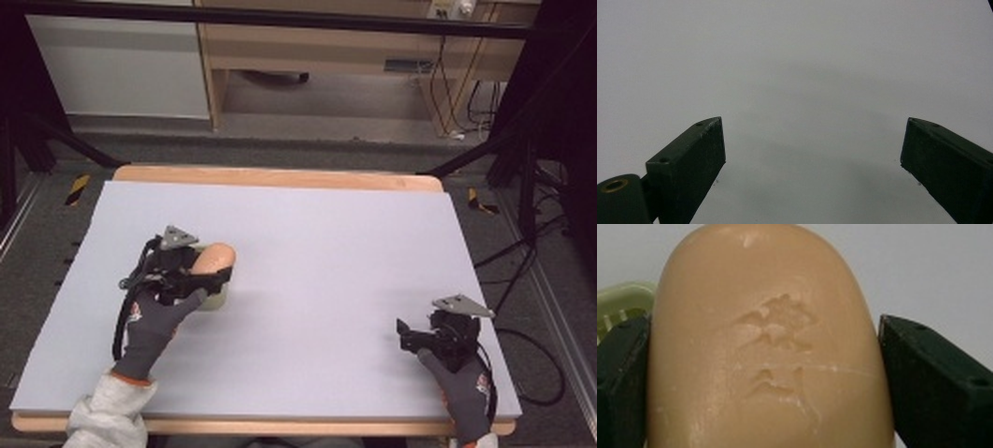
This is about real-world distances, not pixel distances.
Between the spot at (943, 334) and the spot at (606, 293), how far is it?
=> 8.2 inches
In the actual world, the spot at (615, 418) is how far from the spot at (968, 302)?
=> 10.8 inches
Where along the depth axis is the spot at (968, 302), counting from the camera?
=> 11.5 inches
